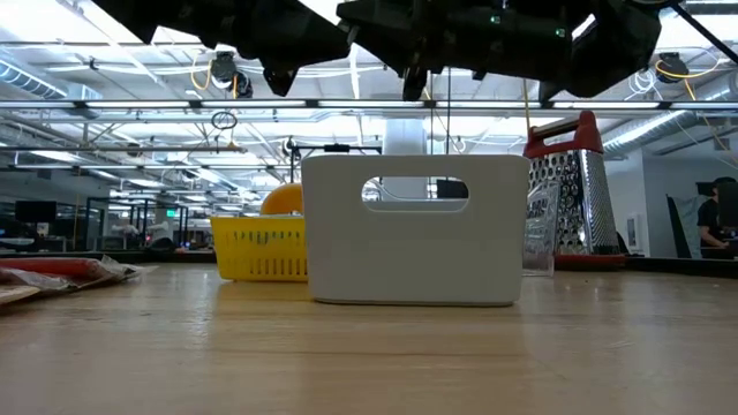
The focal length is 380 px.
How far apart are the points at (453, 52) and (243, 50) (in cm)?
19.6
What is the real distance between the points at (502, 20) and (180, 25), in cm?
29.5
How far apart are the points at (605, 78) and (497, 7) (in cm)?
11.8
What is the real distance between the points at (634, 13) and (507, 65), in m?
0.116
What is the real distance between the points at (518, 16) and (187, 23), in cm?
29.7
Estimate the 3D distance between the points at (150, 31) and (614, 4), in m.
0.429
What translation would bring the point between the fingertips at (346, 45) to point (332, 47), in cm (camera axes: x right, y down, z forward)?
-1.3, -0.1, 0.8
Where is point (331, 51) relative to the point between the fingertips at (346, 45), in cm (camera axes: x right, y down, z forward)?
-1.4, 0.2, 0.8
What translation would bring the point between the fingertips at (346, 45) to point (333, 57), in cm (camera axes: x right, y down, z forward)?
-1.2, 0.7, 0.9
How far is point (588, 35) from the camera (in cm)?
33.8
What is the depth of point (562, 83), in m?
0.333
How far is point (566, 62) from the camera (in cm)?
33.4
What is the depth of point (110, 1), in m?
0.365
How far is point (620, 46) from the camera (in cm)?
31.7
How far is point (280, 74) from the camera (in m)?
0.379
